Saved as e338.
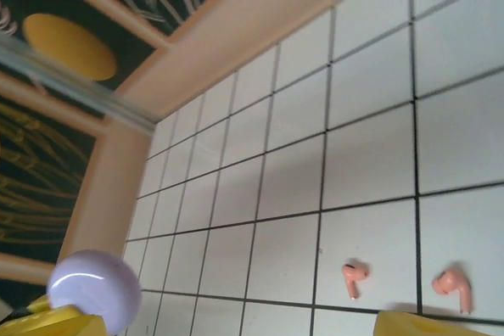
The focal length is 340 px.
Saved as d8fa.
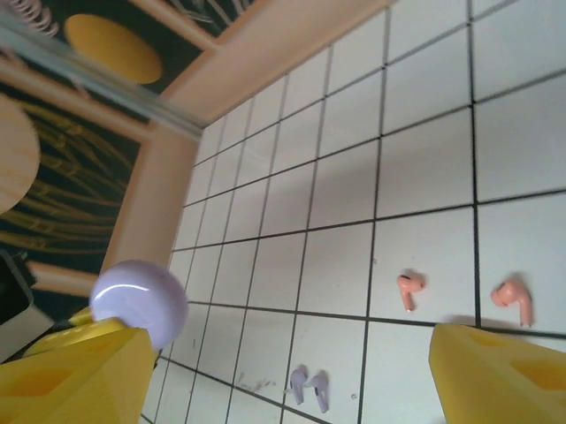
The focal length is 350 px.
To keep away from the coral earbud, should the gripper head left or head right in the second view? Left
